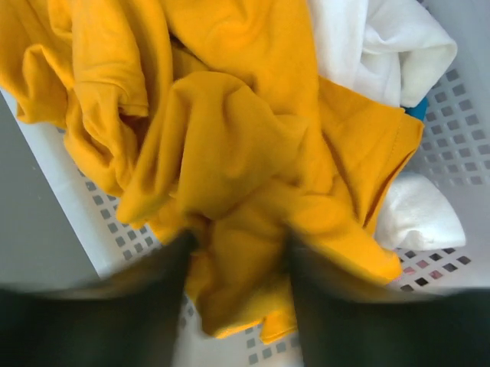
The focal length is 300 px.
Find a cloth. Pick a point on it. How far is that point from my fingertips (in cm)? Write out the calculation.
Where the fingertips would meet: at (237, 226), depth ≈ 14.9 cm
Cloth: at (210, 124), depth ≈ 9.8 cm
Ahead = object depth - fingertip depth = 9.8 - 14.9 = -5.1 cm
Right of the fingertips ≈ -0.8 cm
Down from the fingertips ≈ -4.0 cm
Straight-line distance = sqrt(ahead^2 + right^2 + down^2) = sqrt((-5.1)^2 + (-0.8)^2 + (-4.0)^2) = 6.5 cm
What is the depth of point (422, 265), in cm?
19.9
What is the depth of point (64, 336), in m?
0.037
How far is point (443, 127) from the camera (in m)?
0.206
